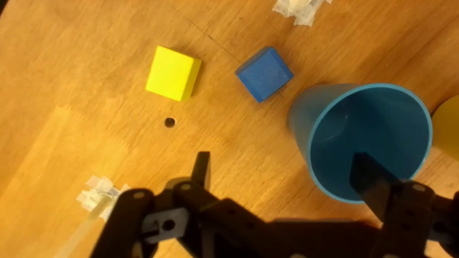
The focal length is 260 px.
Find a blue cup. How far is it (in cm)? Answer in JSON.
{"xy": [351, 118], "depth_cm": 23.3}
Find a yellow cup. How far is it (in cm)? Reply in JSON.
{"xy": [445, 118], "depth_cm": 22.8}
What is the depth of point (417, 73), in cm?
23.3
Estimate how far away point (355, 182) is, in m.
0.156
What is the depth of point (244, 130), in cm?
24.1
